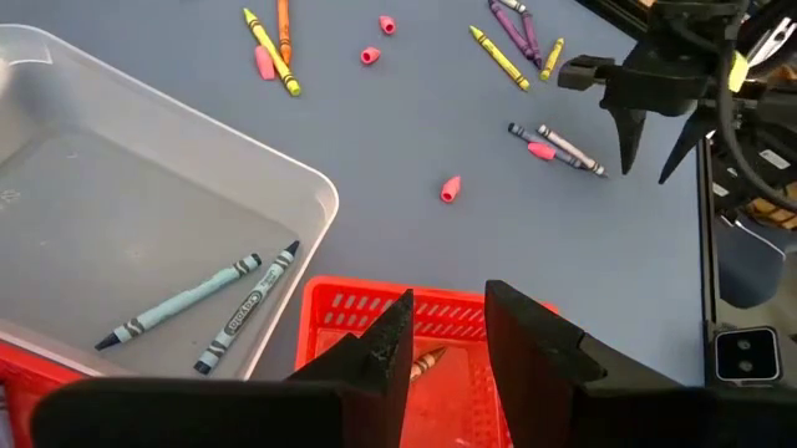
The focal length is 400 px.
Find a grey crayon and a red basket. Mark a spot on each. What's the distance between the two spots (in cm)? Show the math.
Grey crayon: at (226, 337), depth ≈ 22.1 cm
Red basket: at (31, 375), depth ≈ 14.8 cm
Gap in the image plane ≈ 4.1 cm
Depth gap = 22.1 − 14.8 = 7.3 cm
Distance = √(gap in the image plane² + depth gap²) = √(4.1² + 7.3²) = 8.4 cm
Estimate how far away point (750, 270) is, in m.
0.97
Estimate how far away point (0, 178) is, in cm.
22.0
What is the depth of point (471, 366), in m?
0.27
